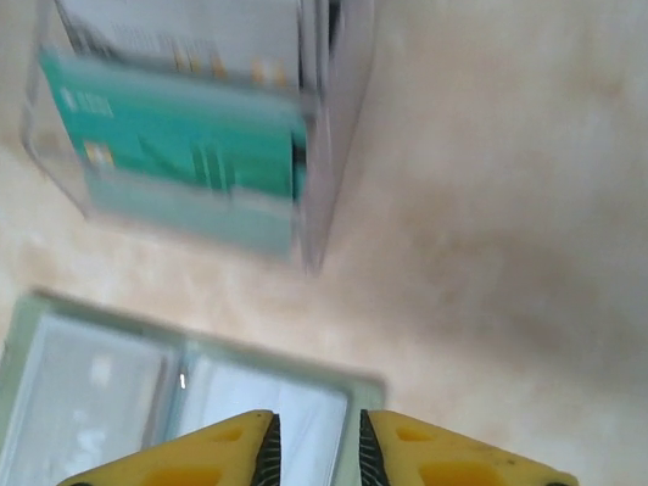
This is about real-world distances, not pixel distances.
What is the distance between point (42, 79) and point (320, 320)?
16.8 cm

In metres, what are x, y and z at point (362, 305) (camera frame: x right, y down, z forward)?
(0.015, 0.024, 0.187)

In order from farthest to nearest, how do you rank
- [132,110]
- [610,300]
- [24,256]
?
[24,256] → [610,300] → [132,110]

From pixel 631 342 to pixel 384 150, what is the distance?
0.116 metres

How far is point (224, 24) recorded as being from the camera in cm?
14.8

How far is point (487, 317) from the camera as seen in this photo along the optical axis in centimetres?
18.0

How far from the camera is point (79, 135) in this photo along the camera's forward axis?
0.170m

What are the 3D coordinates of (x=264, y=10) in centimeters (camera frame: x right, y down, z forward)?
(-1.7, -6.8, 14.1)

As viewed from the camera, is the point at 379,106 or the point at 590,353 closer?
the point at 590,353

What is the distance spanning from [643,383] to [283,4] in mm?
177

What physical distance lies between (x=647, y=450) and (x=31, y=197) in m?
0.266

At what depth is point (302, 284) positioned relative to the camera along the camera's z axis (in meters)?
0.191

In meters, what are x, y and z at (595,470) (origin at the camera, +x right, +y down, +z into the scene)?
(0.097, 0.082, 0.170)

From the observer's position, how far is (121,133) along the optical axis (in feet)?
0.536

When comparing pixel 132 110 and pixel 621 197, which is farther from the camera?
pixel 621 197

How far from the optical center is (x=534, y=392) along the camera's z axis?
0.175 metres

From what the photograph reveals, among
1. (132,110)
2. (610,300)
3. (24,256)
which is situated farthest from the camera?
(24,256)

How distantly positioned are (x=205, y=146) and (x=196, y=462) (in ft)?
0.361

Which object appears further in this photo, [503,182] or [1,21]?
[1,21]

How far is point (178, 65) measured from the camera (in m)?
0.162

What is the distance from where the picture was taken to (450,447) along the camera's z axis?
73 mm

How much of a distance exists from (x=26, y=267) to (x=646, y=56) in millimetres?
268

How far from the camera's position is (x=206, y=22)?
0.487ft
